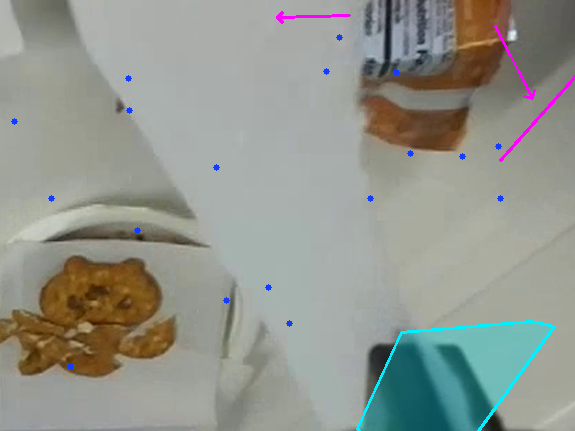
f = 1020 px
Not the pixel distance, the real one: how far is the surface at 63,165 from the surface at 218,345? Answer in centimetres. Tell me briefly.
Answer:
Roughly 13.4 centimetres.
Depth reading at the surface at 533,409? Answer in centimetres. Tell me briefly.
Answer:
It's about 52.7 centimetres away.
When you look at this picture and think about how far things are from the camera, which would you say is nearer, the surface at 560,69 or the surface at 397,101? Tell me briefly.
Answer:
It looks like the surface at 397,101 is nearer.
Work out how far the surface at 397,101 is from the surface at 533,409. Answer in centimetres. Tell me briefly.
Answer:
About 19.6 centimetres, straight-line.
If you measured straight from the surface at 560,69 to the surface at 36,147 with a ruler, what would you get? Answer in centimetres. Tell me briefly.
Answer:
I'd say 25.4 centimetres.
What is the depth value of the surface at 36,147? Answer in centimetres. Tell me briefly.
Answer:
I'd estimate 48.2 centimetres.
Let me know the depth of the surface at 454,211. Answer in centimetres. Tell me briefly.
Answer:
Its depth is about 55.3 centimetres.
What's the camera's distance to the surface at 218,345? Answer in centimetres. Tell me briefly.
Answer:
It's 55.4 centimetres away.
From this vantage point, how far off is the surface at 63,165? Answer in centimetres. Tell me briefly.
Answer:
I'd say 49.1 centimetres.
